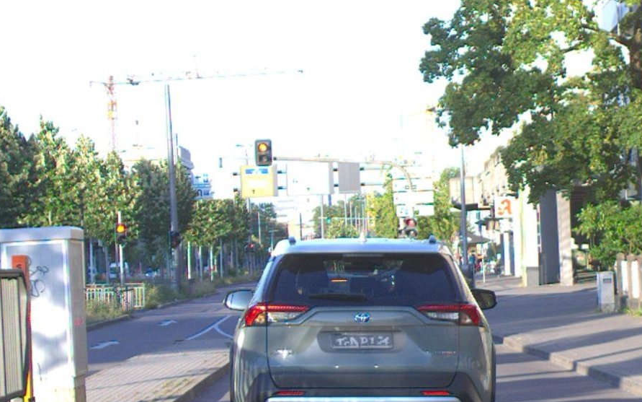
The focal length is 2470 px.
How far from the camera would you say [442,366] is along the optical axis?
16041 mm

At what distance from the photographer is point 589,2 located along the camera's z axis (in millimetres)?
60689

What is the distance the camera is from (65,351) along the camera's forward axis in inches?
837

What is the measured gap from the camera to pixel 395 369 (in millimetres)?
16165

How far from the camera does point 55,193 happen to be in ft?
218

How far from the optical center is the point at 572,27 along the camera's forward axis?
6033 centimetres

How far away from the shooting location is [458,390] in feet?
53.2

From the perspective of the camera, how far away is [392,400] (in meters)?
16.1

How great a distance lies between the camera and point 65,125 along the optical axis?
7666cm
